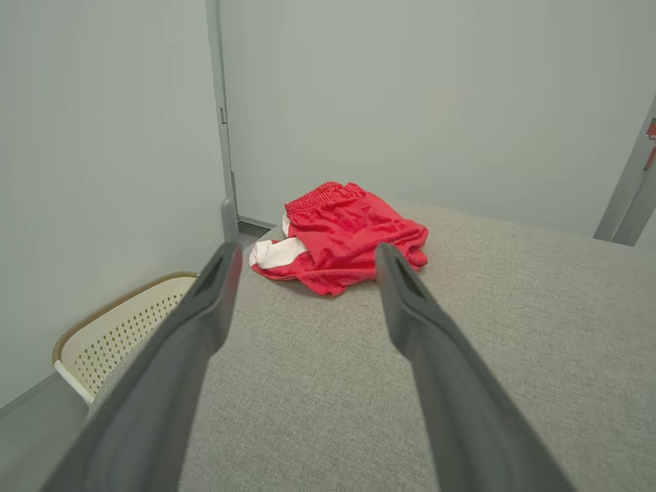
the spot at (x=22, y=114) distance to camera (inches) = 15.9
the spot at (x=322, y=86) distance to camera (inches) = 32.2
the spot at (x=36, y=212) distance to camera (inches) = 17.9
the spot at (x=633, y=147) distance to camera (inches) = 25.7
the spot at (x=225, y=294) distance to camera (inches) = 3.3
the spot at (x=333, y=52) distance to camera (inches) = 30.4
